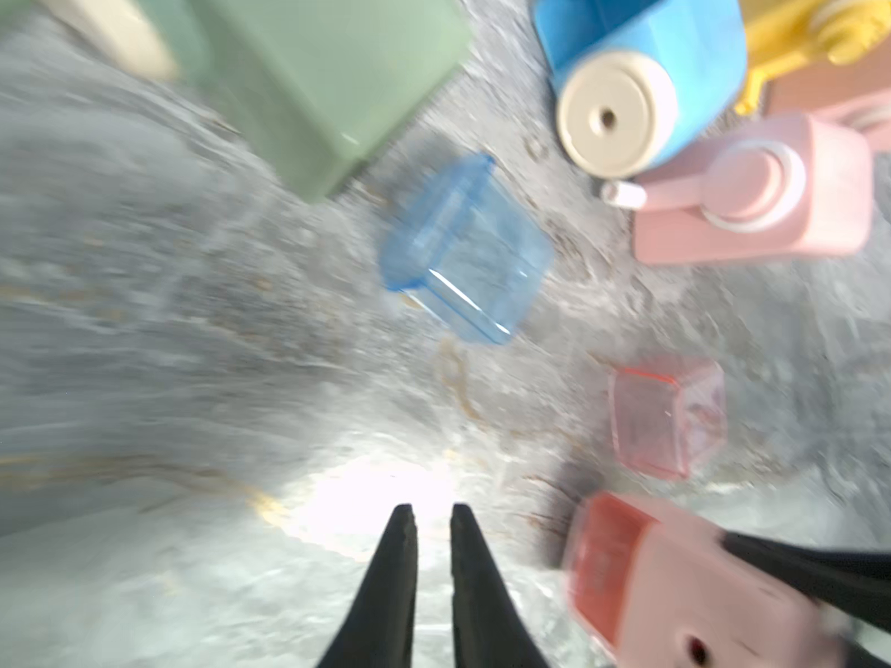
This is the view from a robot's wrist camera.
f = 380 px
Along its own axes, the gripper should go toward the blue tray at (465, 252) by 1 cm to the right and 5 cm up.
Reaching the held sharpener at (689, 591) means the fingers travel 9 cm to the right, 6 cm down and 2 cm forward.
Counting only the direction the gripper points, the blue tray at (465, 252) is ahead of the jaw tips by 7 cm.
